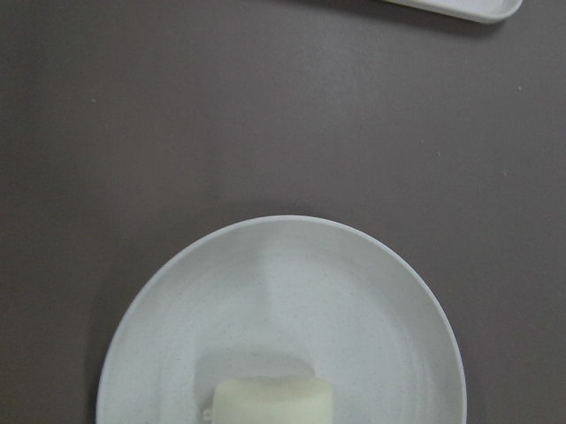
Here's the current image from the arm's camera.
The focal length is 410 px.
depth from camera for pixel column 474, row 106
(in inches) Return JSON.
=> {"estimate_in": 11.6}
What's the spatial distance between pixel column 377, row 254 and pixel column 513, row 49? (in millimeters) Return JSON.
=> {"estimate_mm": 202}
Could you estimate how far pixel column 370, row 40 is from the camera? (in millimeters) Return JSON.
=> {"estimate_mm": 287}
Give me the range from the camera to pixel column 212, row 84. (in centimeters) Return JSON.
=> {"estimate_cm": 26.0}
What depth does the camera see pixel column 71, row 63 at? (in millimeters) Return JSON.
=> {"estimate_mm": 245}
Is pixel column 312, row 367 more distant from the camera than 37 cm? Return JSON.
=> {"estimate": false}
